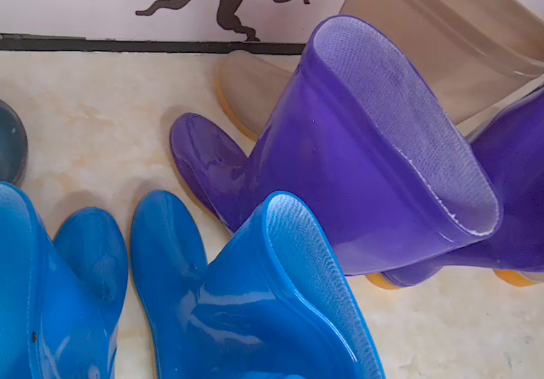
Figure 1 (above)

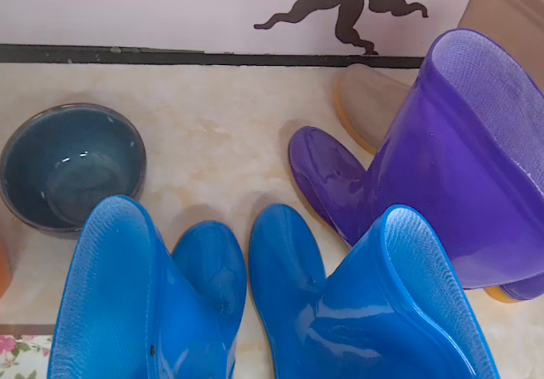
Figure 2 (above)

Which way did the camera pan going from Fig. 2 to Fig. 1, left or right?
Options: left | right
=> right
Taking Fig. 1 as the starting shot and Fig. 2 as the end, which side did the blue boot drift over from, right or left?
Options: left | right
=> left
